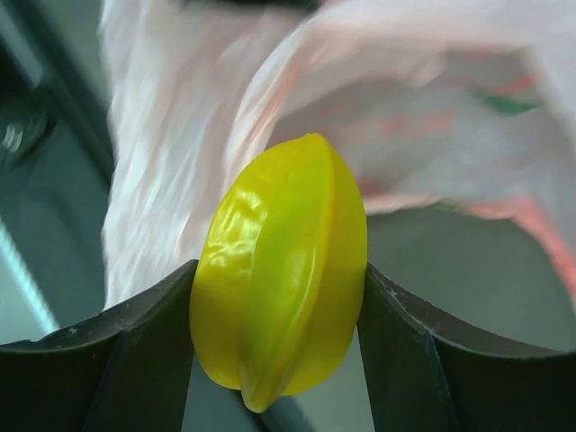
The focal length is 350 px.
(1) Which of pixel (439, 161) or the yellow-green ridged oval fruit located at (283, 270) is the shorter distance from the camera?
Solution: yellow-green ridged oval fruit located at (283, 270)
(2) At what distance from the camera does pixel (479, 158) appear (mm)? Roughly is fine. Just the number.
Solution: 224
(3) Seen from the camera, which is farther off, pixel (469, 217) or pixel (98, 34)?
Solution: pixel (98, 34)
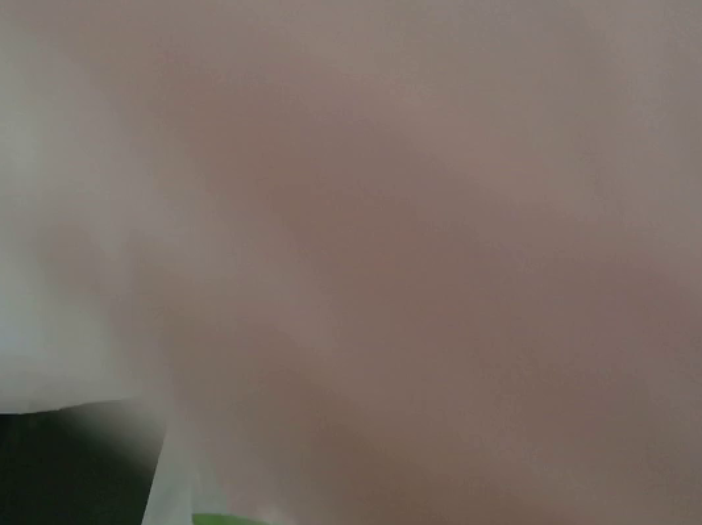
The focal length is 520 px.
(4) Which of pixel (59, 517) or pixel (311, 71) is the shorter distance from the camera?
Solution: pixel (59, 517)
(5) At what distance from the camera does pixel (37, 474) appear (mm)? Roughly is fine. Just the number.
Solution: 81
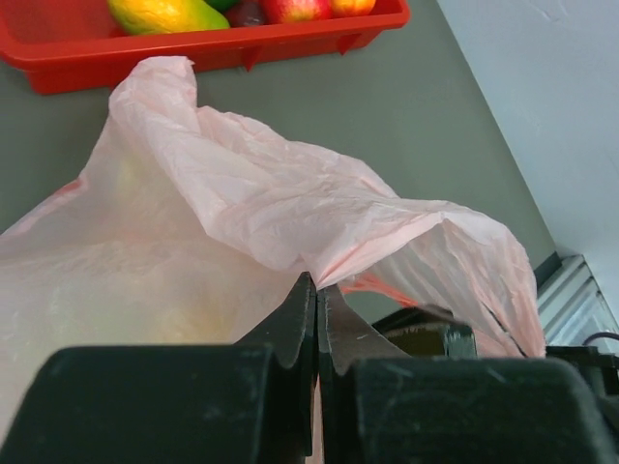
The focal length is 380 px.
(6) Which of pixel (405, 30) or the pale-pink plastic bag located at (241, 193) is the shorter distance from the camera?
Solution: pale-pink plastic bag located at (241, 193)
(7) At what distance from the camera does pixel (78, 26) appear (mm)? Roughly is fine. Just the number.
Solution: 350
